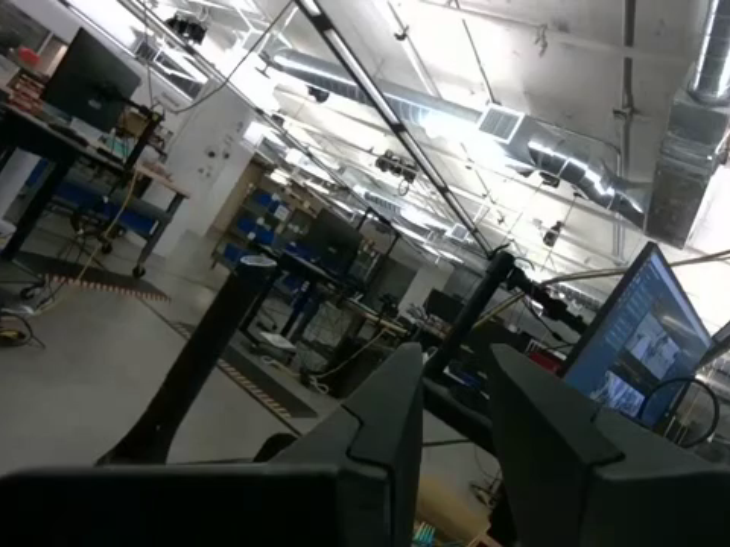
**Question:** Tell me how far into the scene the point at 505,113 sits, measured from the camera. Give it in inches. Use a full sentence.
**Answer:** The estimated depth of the point at 505,113 from the camera is 152.5 inches.

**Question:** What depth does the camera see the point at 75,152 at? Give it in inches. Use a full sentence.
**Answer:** The point at 75,152 lies at roughly 118.1 inches from the camera.

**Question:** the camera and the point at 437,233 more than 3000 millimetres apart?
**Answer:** yes

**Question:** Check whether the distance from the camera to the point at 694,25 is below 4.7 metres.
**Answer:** yes

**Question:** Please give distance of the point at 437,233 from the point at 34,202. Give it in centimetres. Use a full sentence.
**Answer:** A string stretched from the point at 437,233 to the point at 34,202 would measure 378.3 centimetres.

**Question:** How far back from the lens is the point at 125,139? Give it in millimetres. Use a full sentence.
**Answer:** The camera sees the point at 125,139 at a depth of 3295 millimetres.

